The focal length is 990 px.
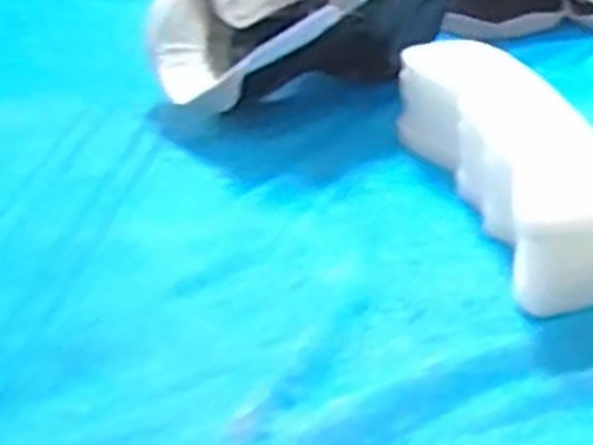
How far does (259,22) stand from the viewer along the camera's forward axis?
0.86 metres

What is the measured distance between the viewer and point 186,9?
84.6 cm

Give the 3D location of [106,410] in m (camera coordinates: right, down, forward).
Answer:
(-0.096, 0.099, 0.565)

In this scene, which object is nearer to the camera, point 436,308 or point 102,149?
point 436,308

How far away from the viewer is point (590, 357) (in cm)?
53.6

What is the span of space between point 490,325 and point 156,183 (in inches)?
12.02

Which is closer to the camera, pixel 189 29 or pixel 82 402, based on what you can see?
pixel 82 402

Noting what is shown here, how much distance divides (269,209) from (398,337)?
0.16 meters

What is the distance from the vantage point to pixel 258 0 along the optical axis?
0.87 meters

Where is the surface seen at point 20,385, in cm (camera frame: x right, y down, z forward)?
(-14.5, 8.8, 59.6)

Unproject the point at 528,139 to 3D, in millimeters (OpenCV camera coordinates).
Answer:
(145, -52, 604)

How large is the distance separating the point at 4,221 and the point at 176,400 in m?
0.25

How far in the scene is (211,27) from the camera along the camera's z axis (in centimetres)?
84.4

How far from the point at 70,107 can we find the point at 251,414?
422 millimetres

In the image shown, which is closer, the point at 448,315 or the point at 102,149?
the point at 448,315

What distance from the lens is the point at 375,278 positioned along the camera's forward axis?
62.5 cm

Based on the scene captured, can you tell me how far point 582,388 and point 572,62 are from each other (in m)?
0.42

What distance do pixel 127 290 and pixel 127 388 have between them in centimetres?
9.5

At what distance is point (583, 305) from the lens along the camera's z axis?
568mm

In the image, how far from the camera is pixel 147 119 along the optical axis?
83.8 centimetres

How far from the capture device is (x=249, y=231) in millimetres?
674
